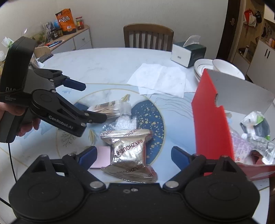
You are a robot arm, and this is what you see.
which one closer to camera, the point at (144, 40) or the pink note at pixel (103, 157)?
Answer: The pink note at pixel (103, 157).
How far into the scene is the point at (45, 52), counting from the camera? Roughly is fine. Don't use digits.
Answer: Sixty centimetres.
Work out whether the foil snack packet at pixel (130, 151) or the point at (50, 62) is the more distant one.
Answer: The point at (50, 62).
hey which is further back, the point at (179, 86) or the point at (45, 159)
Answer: The point at (179, 86).
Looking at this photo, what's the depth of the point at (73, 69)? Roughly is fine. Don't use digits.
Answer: Forty-four centimetres.
